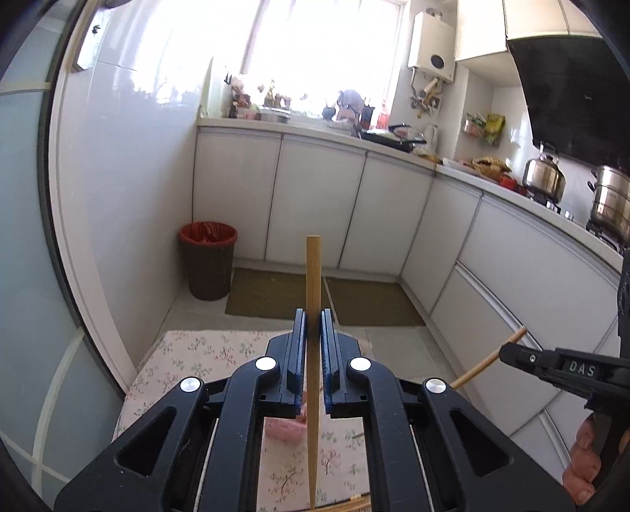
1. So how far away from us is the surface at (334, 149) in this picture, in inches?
Its depth is about 41.2 in.
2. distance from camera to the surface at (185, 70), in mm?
I'd estimate 586 mm.
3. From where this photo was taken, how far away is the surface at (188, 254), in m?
Looks like 0.914 m.
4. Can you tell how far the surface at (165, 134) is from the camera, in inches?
I'd estimate 25.1 in.
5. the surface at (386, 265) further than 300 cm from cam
No.
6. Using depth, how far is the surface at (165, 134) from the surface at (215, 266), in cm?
Roughly 56.7 cm in a straight line.
